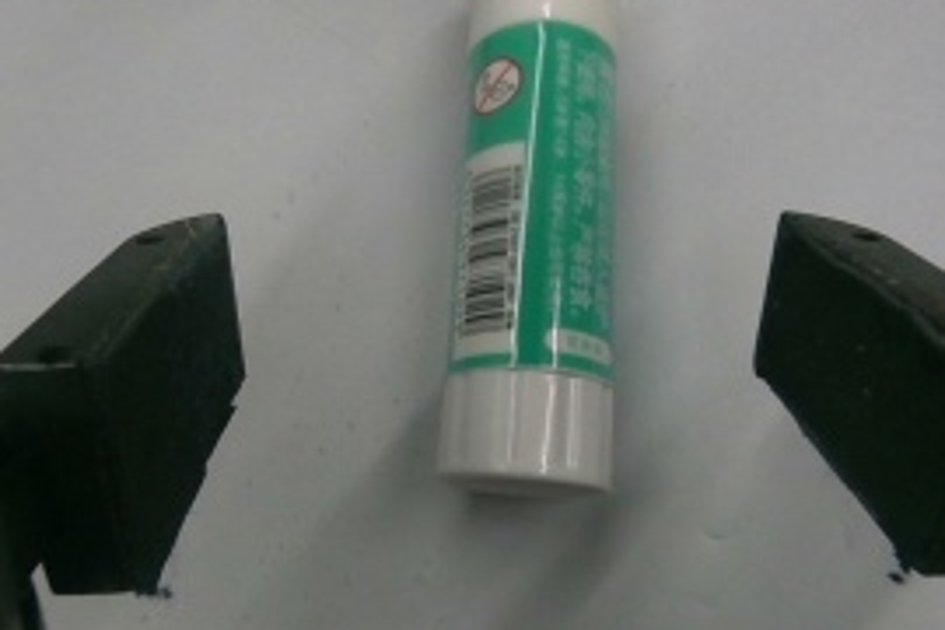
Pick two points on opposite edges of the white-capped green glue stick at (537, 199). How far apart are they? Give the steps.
Physical span ~ 2.2 cm
Opposite edges: (463, 198), (610, 200)
Span in the image = sqrt((610 - 463)**2 + (200 - 198)**2) = 147 px
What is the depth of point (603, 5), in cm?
12.6
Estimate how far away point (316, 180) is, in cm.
14.6
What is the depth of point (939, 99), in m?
0.13
